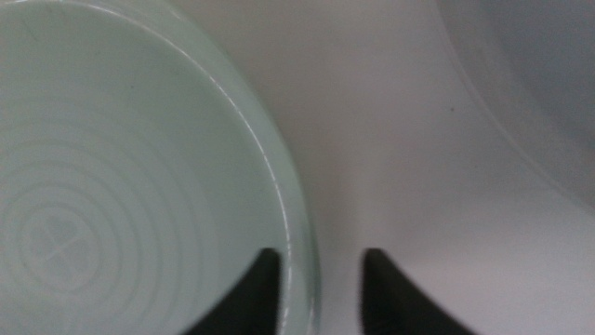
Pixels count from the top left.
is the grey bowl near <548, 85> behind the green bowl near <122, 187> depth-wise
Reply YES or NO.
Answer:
NO
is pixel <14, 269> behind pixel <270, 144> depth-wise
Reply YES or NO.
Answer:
YES
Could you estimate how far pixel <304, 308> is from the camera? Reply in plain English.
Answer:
Approximately 5.6 inches.
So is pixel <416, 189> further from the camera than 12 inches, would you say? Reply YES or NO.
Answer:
NO
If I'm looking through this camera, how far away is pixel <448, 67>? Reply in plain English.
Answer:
That's 4.9 inches.
